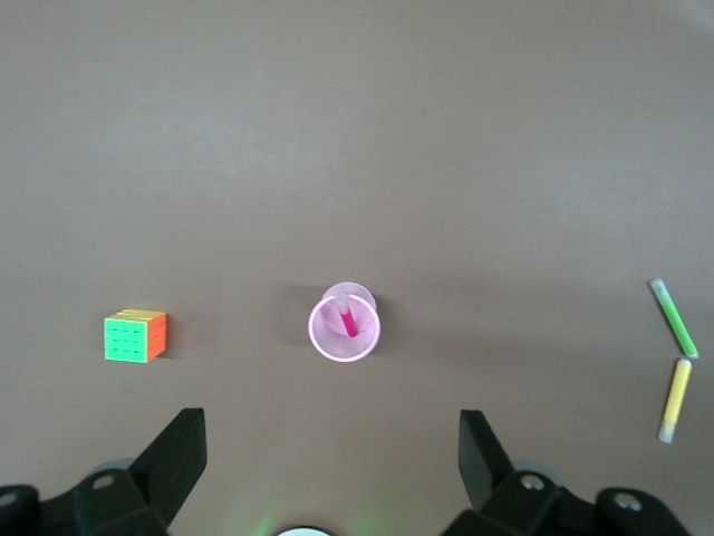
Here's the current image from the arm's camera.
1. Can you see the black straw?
no
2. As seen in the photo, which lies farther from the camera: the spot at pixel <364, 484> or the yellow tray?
no yellow tray in this image
